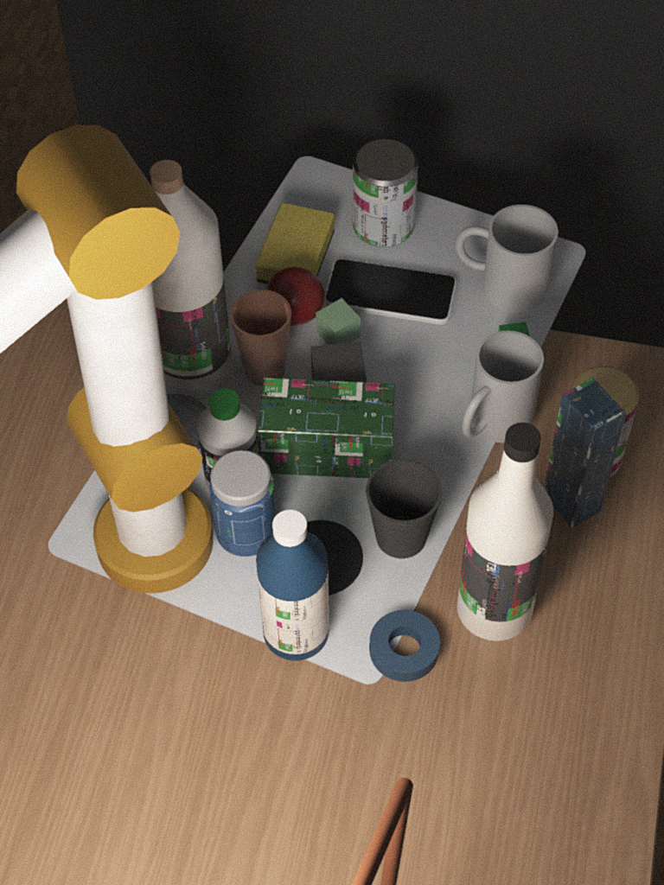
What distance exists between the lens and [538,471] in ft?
5.329

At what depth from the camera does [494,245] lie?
5.510 ft

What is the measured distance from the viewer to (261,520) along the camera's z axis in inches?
59.59

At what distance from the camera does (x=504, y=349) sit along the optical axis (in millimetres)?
1616

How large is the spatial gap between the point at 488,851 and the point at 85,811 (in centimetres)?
37.4

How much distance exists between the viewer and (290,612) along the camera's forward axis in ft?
4.645

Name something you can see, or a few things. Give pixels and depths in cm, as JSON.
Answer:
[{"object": "cup", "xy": [262, 321], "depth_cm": 167.1}, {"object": "sponge", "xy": [295, 241], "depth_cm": 176.6}]

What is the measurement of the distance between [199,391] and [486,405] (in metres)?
0.313

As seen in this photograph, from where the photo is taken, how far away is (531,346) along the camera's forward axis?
5.228ft

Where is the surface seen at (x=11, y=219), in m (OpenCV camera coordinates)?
(-0.565, -0.394, 2.694)

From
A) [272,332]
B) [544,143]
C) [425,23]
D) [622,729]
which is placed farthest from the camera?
[544,143]

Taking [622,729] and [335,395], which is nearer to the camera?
[622,729]

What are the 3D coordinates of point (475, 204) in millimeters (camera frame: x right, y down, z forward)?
(195, -322, 2065)

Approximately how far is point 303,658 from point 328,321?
39.9cm

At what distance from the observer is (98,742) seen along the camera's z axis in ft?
4.773

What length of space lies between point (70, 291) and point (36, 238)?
5.2 cm

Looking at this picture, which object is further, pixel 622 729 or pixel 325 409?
pixel 325 409

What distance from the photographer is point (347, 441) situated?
5.126ft
